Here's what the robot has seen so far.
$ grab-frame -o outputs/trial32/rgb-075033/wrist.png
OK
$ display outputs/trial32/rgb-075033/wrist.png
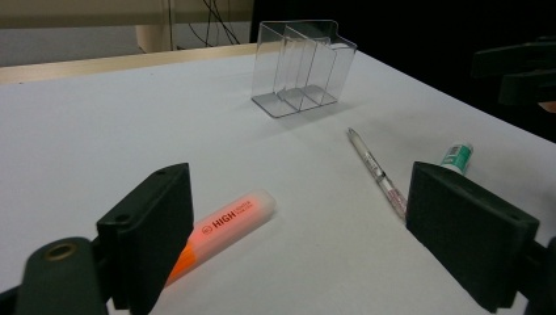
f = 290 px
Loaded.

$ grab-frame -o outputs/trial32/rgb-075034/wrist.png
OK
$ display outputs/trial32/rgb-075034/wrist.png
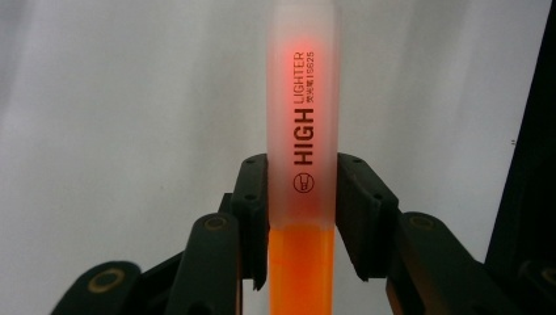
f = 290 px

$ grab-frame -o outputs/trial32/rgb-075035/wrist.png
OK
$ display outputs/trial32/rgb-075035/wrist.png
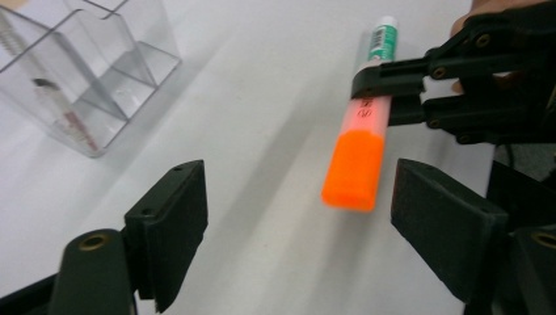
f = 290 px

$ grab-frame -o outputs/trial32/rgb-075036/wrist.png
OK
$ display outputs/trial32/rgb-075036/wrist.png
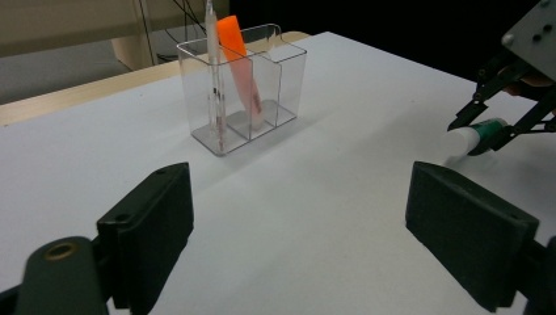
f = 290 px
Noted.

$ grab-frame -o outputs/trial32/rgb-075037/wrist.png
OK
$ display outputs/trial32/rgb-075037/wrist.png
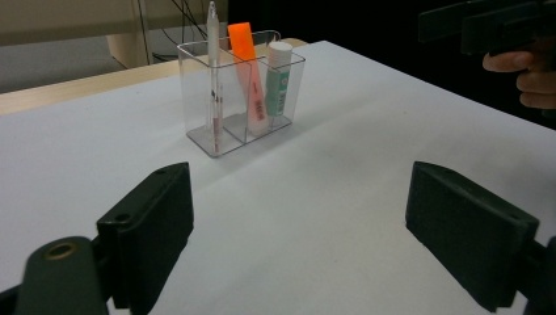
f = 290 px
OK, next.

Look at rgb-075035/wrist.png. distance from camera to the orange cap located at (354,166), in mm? 139
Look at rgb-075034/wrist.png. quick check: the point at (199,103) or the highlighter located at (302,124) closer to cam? highlighter located at (302,124)
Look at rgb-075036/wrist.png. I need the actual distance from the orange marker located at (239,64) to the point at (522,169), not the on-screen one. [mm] 337
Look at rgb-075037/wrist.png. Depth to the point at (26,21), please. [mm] 1247
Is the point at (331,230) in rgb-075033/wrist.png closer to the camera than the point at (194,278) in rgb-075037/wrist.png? nope
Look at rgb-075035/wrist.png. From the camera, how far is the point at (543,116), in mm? 150
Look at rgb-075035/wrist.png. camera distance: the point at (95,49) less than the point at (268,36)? yep
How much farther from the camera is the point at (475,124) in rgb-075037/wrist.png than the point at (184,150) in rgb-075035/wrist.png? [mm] 199
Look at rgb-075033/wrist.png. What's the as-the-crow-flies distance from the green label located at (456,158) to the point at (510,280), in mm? 301
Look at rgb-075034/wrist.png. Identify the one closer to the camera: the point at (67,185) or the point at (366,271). point at (366,271)
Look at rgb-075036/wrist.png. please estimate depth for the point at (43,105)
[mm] 387
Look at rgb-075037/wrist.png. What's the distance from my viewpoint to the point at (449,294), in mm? 218
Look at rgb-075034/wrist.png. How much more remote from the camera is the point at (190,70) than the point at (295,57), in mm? 75
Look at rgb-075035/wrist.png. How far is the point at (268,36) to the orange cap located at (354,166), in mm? 223
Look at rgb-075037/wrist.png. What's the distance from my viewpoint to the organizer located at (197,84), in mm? 268
